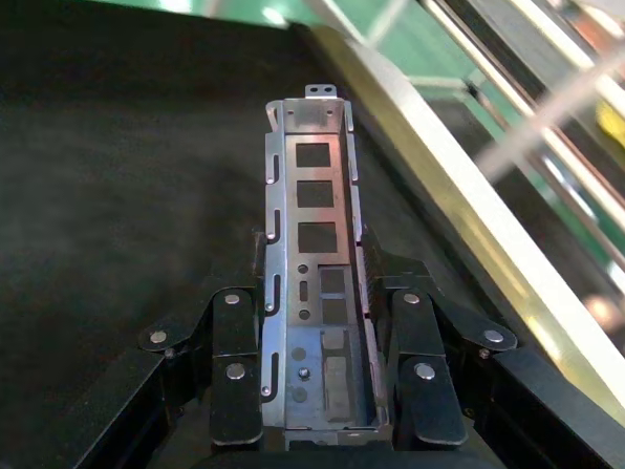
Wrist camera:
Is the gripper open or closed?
It is closed around the part between its jaws.
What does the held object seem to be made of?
It seems to be made of sheet metal.
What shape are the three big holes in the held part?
Roughly square
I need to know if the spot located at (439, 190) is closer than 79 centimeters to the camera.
yes
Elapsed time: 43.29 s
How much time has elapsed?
43.29 s
